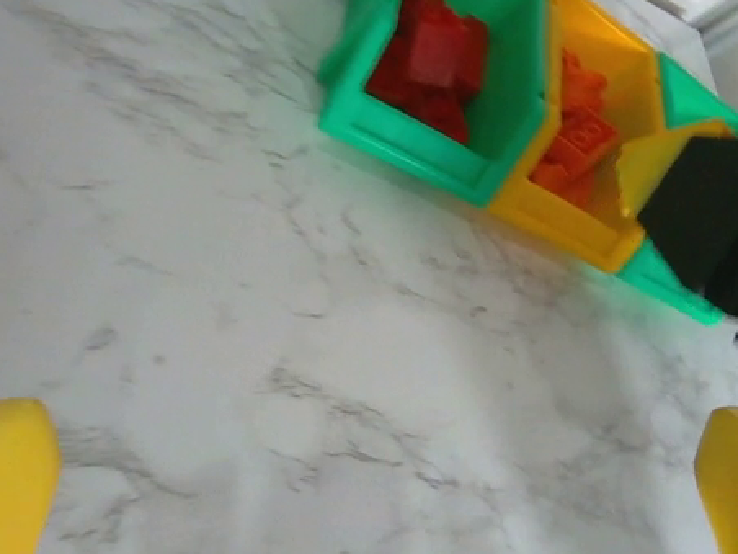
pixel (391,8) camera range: 13 inches
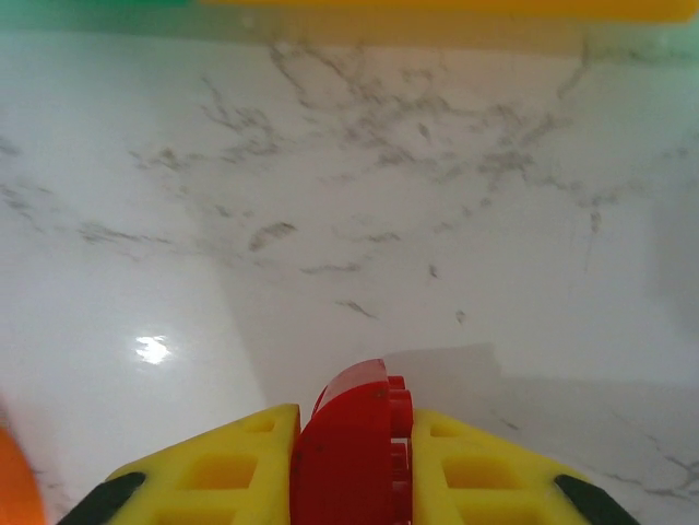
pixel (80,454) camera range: 5 inches
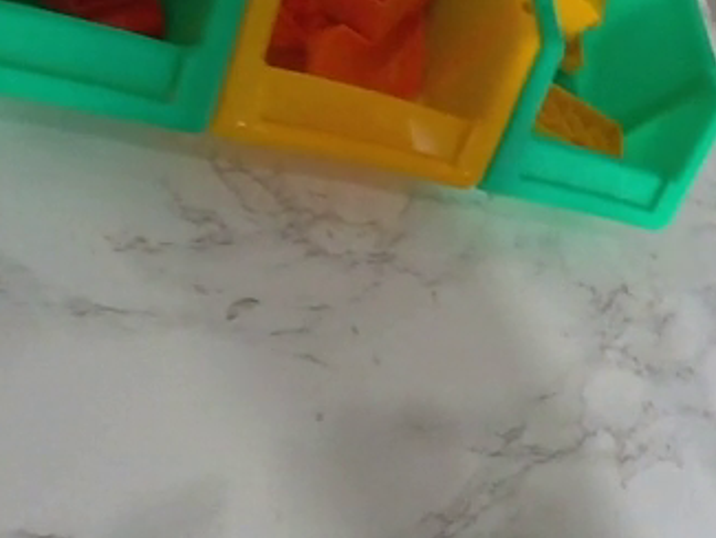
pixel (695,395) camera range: 17 inches
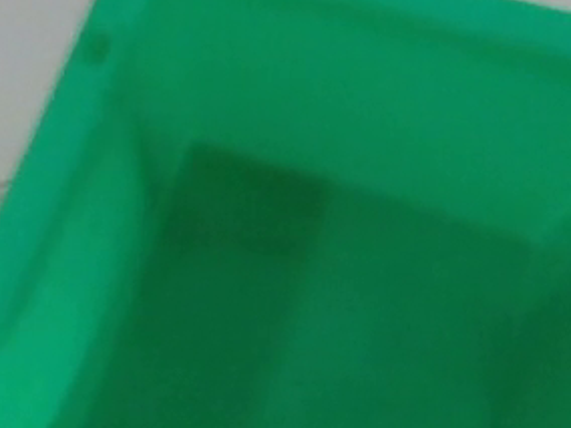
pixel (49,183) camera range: 5 inches
